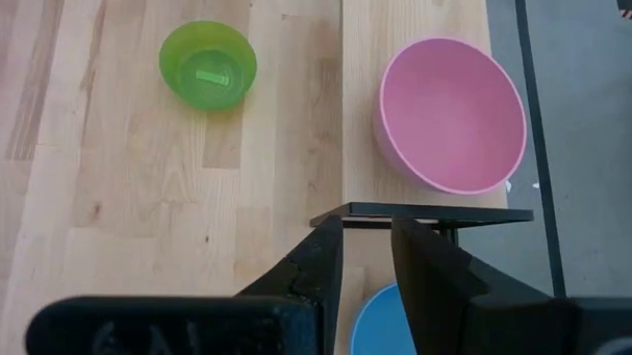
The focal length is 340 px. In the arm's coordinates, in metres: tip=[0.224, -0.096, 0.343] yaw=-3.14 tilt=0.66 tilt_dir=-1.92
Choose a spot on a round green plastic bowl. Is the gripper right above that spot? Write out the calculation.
Round green plastic bowl: at (208, 64)
Spot straight below the gripper: (267, 251)
Error right in the image ≈ -0.095 m
Error up in the image ≈ 0.252 m
Image right, in the arm's axes = (cos(yaw), sin(yaw)) = (cos(-3.14), sin(-3.14)) = (-1.000, -0.002)
Image up, in the arm's axes = (-sin(yaw), cos(yaw)) = (0.002, -1.000)
Move = error right × image right + error up × image up = -0.095 × (-1.000, -0.002) + 0.252 × (0.002, -1.000) = (0.096, -0.252) m
Goal = tip + move = (0.224, -0.096) + (0.096, -0.252) = (0.320, -0.348) m
Length of the move = √(0.096² + (-0.252)²) = 0.270 m
Lined up (within 0.02 m)? 0.270 ≥ 0.02, so no
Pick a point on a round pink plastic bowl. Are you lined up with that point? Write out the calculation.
Round pink plastic bowl: at (451, 113)
Spot straight below the gripper: (267, 251)
Error right in the image ≈ 0.172 m
Error up in the image ≈ 0.141 m
Image right, in the arm's axes = (cos(yaw), sin(yaw)) = (cos(-3.14), sin(-3.14)) = (-1.000, -0.002)
Image up, in the arm's axes = (-sin(yaw), cos(yaw)) = (0.002, -1.000)
Move = error right × image right + error up × image up = 0.172 × (-1.000, -0.002) + 0.141 × (0.002, -1.000) = (-0.172, -0.141) m
Goal = tip + move = (0.224, -0.096) + (-0.172, -0.141) = (0.052, -0.237) m
Length of the move = √((-0.172)² + (-0.141)²) = 0.222 m
Lined up (within 0.02 m)? 0.222 ≥ 0.02, so no
